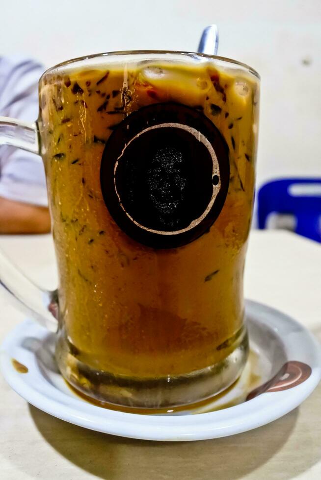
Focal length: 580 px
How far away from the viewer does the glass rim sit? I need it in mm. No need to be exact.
208 mm
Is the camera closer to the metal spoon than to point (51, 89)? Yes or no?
no
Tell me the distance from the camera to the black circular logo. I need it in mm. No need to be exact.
212 mm
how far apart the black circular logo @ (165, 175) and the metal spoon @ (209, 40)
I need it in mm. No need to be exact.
87 mm
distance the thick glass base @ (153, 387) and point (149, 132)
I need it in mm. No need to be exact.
97 mm
